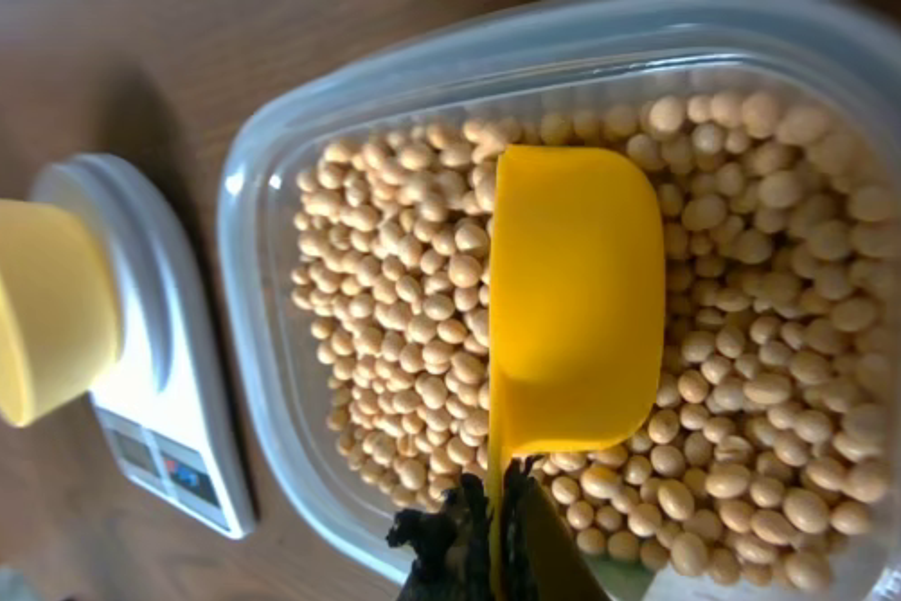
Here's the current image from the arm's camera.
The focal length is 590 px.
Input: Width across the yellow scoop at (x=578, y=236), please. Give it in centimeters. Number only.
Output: 3.1
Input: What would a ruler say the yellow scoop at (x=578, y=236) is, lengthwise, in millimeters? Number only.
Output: 54
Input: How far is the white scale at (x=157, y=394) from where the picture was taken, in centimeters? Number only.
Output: 32.0
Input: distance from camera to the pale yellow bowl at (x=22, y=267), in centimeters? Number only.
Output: 25.6
